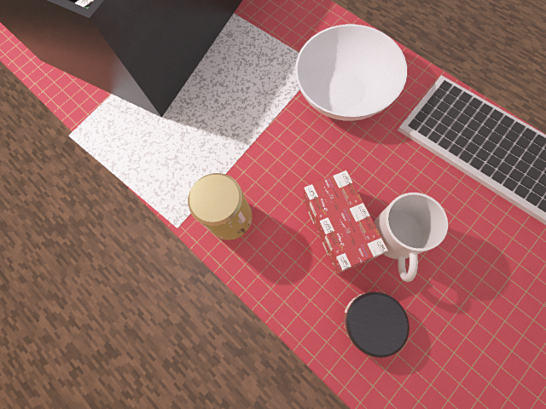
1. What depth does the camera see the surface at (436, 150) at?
About 0.533 m
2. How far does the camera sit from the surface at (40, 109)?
About 1.503 m
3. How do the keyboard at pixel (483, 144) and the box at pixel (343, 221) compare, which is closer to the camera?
The box
